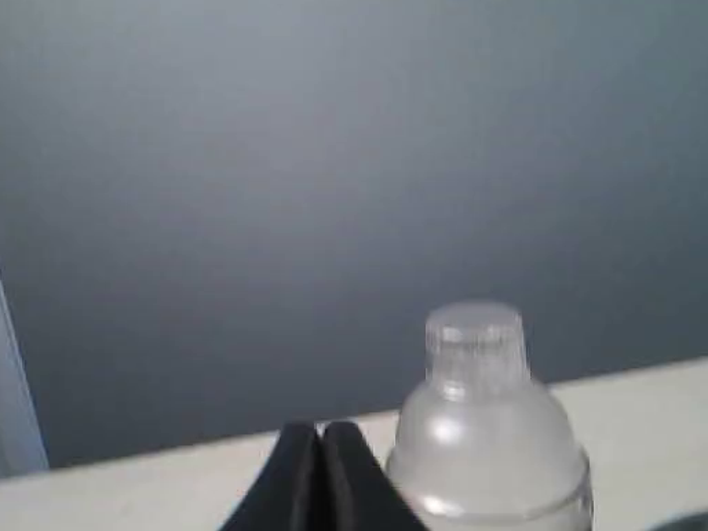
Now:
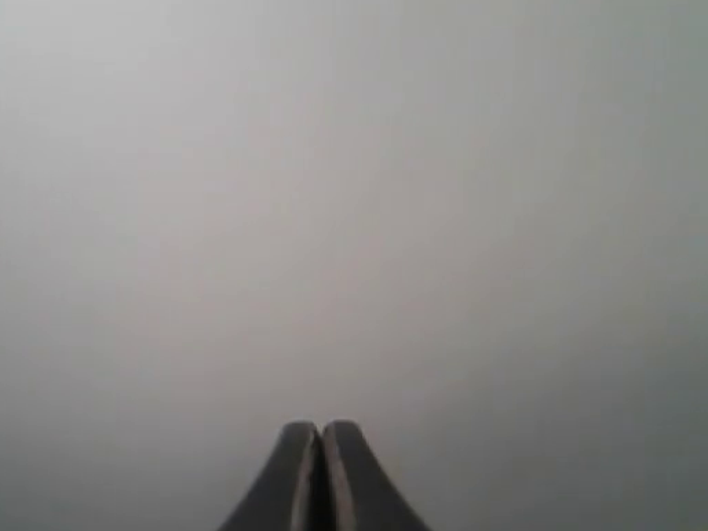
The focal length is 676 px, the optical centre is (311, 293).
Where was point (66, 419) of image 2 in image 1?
[210, 252]
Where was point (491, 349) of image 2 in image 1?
[601, 197]
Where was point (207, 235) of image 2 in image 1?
[329, 80]
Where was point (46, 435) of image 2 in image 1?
[193, 265]
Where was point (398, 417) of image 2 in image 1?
[507, 263]
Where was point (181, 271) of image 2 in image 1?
[306, 115]
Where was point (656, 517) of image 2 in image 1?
out of view
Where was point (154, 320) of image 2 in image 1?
[283, 162]
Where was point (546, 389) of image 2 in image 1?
[660, 240]
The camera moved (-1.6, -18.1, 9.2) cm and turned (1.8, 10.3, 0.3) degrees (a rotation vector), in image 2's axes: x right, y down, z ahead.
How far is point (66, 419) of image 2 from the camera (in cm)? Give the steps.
Same point in image 1: (210, 252)
Lens distortion: small
With the camera's turn undone = (210, 252) rotated by (-1.8, -10.3, -0.3) degrees = (81, 273)
Shift in y = 273 − 419 = -146 px
Pixels from centre = 273 − 293 = -20 px
Depth = (focal length × move down − pixels from centre × move ahead) / shift = (676 × (-18.1) − (-20) × 9.2) / (-146) = (-12235.6 − (-184)) / (-146) = -12051.6 / (-146) = 82.5 cm
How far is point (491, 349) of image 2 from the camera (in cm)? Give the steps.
Same point in image 1: (601, 197)
Lens distortion: small
With the camera's turn undone = (601, 197) rotated by (-1.8, -10.3, -0.3) degrees = (465, 222)
Shift in y = 222 − 349 = -127 px
Pixels from centre = 222 − 293 = -71 px
Depth = (focal length × move down − pixels from centre × move ahead) / shift = (676 × (-18.1) − (-71) × 9.2) / (-127) = (-12235.6 − (-653.2)) / (-127) = -11582.4 / (-127) = 91.2 cm
